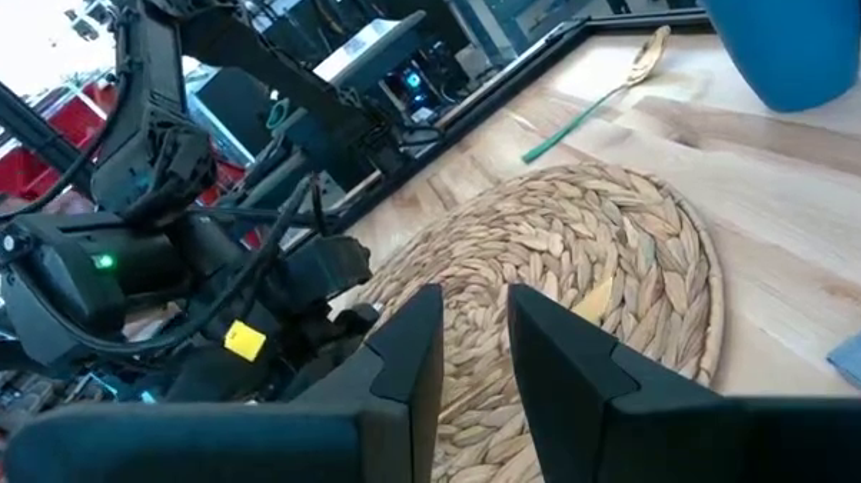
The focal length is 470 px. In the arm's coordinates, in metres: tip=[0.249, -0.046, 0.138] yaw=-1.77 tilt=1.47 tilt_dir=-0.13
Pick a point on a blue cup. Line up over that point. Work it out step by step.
Blue cup: pixel (783, 10)
Going straight down, the gripper lands: below the image
Offset right in the image ~ 0.186 m
Offset up in the image ~ 0.209 m
Image right, in the arm's axes = (cos(yaw), sin(yaw)) = (cos(-1.77), sin(-1.77)) = (-0.198, -0.980)
Image up, in the arm's axes = (-sin(yaw), cos(yaw)) = (0.980, -0.198)
Move = offset right * image right + offset up * image up = 0.186 * (-0.198, -0.980) + 0.209 * (0.980, -0.198) = (0.168, -0.224) m
New position = tip + move = (0.249, -0.046) + (0.168, -0.224) = (0.417, -0.270) m
Distance to move = sqrt(0.168**2 + (-0.224)**2) = 0.280 m
Lined up to begin with (within 0.02 m)? 0.280 >= 0.02, so no
